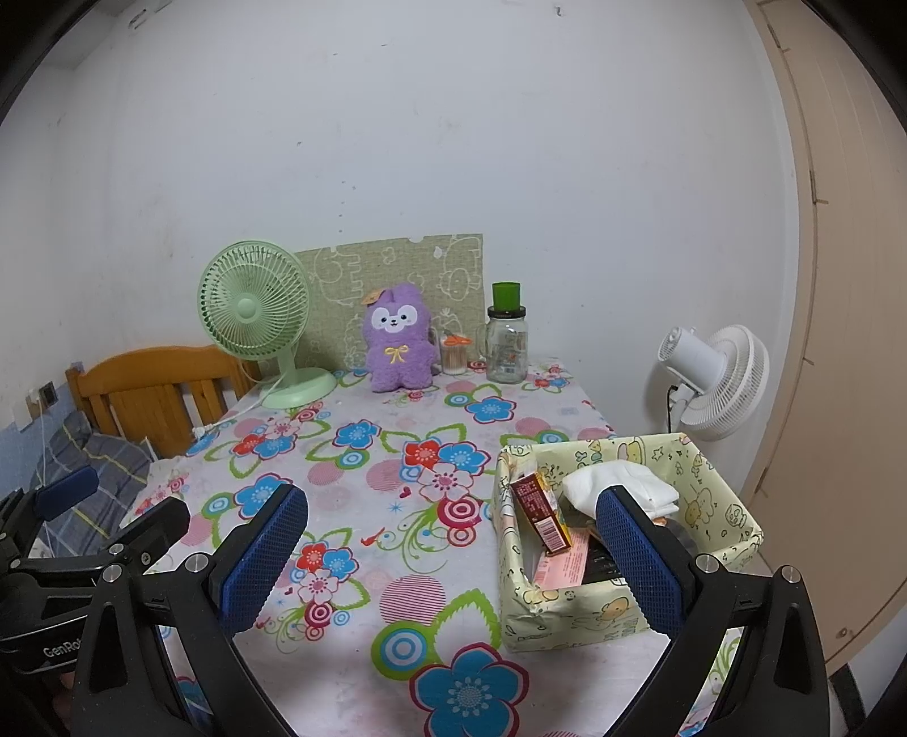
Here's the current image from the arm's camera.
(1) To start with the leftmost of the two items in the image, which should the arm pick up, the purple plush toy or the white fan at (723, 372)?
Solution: The purple plush toy.
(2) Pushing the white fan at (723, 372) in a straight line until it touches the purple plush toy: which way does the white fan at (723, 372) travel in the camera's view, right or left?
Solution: Left.
